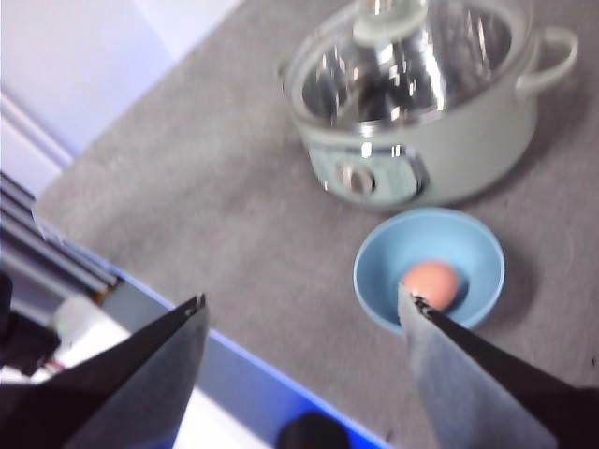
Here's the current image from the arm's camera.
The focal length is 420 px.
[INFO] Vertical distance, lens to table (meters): 0.37
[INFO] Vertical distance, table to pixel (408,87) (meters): 0.04
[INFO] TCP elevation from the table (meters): 0.25
